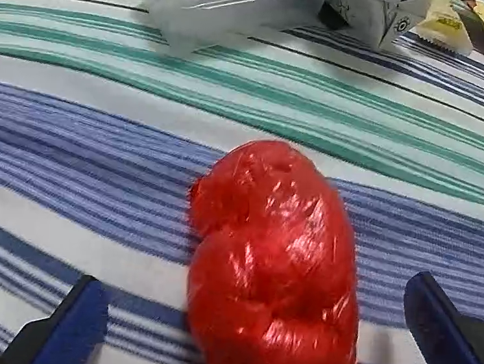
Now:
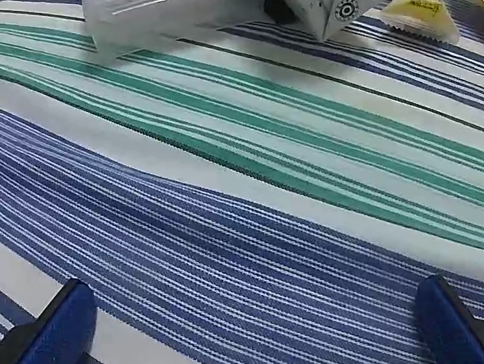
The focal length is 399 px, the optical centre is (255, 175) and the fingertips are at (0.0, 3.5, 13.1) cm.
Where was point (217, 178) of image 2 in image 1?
[332, 167]
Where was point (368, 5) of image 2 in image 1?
[414, 22]
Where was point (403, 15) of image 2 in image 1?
[432, 31]
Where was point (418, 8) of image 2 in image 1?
[444, 25]
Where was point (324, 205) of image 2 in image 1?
[417, 187]
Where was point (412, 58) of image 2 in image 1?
[441, 67]
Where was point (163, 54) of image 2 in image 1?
[240, 51]
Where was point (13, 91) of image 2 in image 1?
[80, 81]
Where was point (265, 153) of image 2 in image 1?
[364, 146]
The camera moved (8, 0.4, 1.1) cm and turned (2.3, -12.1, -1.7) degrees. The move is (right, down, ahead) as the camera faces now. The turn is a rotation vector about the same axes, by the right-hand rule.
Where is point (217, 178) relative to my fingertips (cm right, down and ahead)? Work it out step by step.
In image 1: (332, 167)
Lens distortion: small
With the camera's turn undone = (332, 167) rotated by (-2.3, 12.1, 1.7) degrees = (425, 187)
Disparity in x = 425 - 217 = 208 px
Pixels from centre = 425 - 255 = 170 px
Depth = (focal length * move right - pixels from centre * move ahead) / disparity = (399 * 8 - 170 * 1.1) / 208 = (3192 - 187) / 208 = 3005 / 208 = 14.4 cm
Right of the camera = (x - centre x) * depth / focal length = (217 - 255) * 14.4 / 399 = -1.4 cm
Down from the camera = (y - centre y) * depth / focal length = (178 - 175) * 14.4 / 399 = 0.1 cm
Offset = (right, down, depth) - fingertips = (-1.4, 0.1, 14.4) - (0.0, 3.5, 13.1) = (-1.4, -3.4, 1.3) cm
Between the fingers? no
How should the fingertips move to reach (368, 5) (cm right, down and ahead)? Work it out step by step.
In image 1: (414, 22)
Lens distortion: too large to triangulate
Estimated depth ≈ 16.9 cm
Right of the camera ≈ 5.2 cm
Down from the camera ≈ -7.9 cm
Offset = (right, down, depth) - fingertips = (5.2, -7.9, 16.9) - (0.0, 3.5, 13.1) = (5.2, -11.4, 3.8) cm
Between the fingers? no
